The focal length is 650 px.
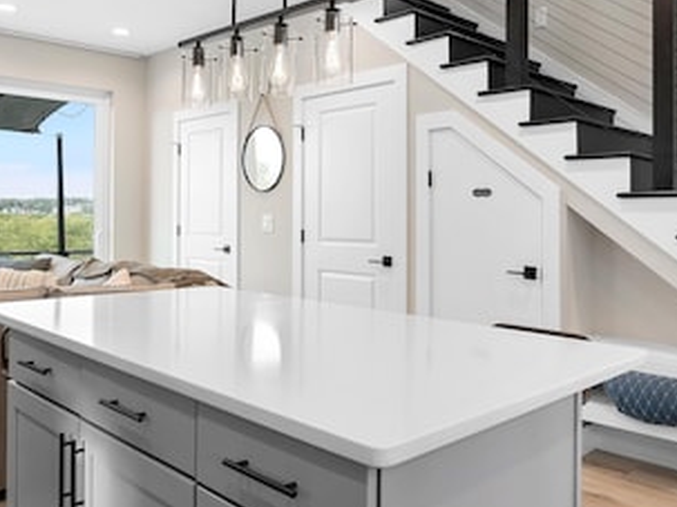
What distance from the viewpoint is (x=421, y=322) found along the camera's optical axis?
1935mm

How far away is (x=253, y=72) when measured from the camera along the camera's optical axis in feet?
15.0

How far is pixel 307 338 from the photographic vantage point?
167 cm

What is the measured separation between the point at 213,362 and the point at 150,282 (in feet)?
7.27

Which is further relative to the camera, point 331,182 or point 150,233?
point 150,233

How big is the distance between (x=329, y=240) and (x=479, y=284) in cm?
118

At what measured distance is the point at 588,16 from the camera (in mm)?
4087

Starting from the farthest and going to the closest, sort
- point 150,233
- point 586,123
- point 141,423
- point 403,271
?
point 150,233 → point 403,271 → point 586,123 → point 141,423

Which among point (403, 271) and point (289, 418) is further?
point (403, 271)

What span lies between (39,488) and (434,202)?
8.68 ft

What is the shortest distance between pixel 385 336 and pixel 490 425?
0.66 metres

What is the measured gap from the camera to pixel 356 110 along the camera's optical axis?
4283mm

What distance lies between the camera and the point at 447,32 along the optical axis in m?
3.77

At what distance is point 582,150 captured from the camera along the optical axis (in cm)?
327

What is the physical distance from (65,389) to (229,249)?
358cm

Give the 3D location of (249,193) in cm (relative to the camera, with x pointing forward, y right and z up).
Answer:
(510, -70, 48)

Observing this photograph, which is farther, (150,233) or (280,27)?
(150,233)

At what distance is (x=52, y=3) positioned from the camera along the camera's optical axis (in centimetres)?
453

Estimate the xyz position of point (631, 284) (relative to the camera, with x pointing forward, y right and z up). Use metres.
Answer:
(3.71, 1.65, -0.17)

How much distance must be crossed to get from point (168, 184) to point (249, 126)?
1.25 m

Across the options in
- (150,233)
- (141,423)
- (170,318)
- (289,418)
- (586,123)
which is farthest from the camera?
(150,233)

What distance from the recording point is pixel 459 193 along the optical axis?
3.77 metres

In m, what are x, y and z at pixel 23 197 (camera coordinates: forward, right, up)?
(5.58, -2.70, 0.48)
